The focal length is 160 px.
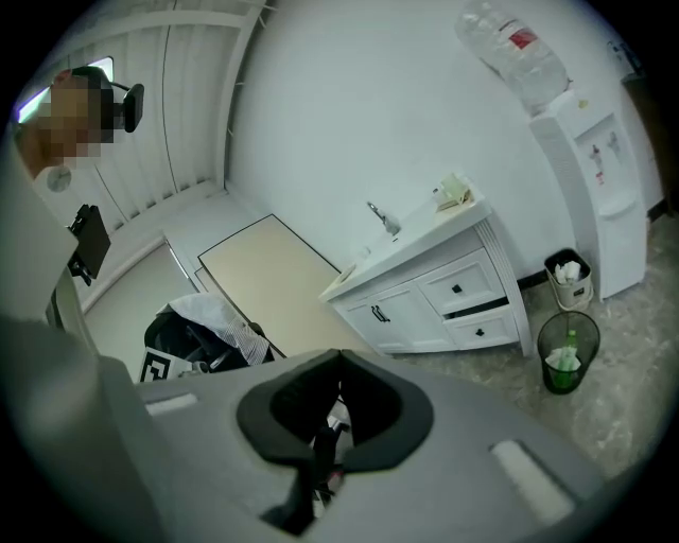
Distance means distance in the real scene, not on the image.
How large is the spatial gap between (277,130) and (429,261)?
1499 millimetres

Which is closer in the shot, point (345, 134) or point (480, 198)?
point (480, 198)

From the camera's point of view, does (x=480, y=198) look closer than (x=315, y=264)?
Yes

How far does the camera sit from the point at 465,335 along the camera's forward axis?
1.905ft

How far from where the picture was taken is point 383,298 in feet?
2.521

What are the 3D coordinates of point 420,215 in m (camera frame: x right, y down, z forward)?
(0.449, -0.309, 0.823)

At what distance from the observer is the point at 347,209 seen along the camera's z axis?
44.73 inches

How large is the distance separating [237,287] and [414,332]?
1307 mm

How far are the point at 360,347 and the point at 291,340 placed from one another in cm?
56.6

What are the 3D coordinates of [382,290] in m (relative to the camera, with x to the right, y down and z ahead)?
(0.196, 0.093, 0.739)

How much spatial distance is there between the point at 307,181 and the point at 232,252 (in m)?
0.904

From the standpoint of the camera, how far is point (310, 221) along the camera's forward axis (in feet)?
4.668

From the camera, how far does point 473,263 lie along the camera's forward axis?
43.5 centimetres

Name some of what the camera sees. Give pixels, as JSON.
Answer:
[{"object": "water dispenser", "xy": [593, 179]}]

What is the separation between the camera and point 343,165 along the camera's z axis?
951mm

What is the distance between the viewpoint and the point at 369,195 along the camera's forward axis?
97.6 centimetres

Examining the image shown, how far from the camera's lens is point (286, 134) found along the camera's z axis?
1009 mm

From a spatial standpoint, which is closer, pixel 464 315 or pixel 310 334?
pixel 464 315
